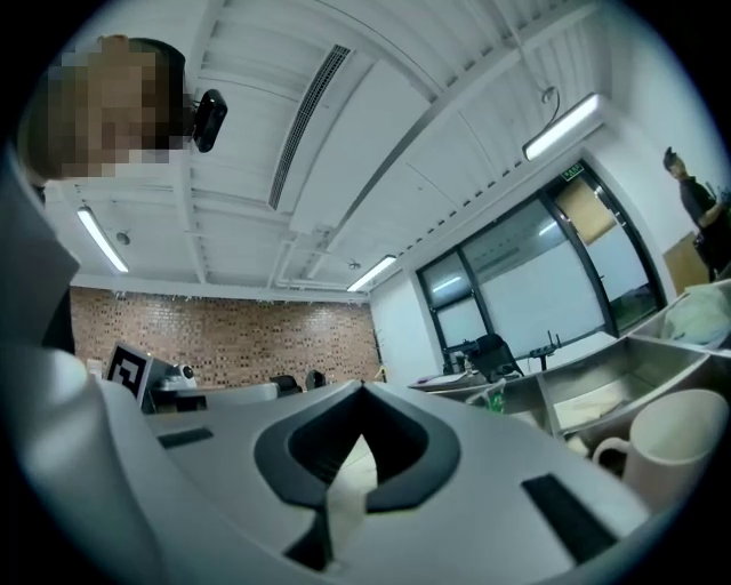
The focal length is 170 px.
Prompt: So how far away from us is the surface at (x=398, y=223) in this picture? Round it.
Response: 261 cm

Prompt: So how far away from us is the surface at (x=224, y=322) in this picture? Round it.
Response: 269 cm

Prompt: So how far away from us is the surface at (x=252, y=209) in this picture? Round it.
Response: 174 cm

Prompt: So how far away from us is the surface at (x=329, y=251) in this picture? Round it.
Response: 256 cm

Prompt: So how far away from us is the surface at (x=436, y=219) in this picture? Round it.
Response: 271 cm

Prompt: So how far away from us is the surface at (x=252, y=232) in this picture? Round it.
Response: 206 cm

